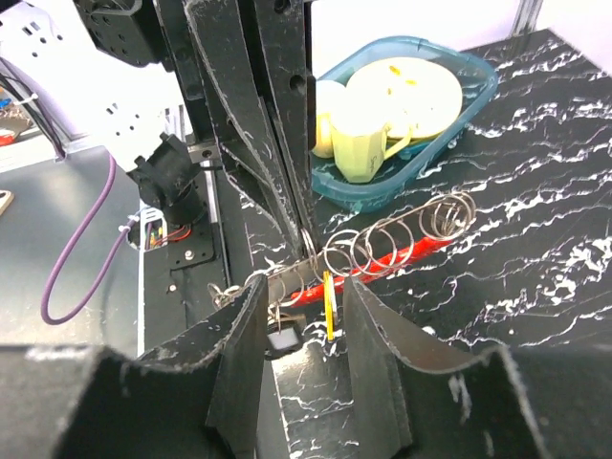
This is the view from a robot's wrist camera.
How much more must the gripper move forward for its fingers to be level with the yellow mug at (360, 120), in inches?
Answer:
About 14.8 inches, forward only.
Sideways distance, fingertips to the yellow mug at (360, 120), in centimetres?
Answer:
Roughly 7.3 centimetres to the right for the yellow mug at (360, 120).
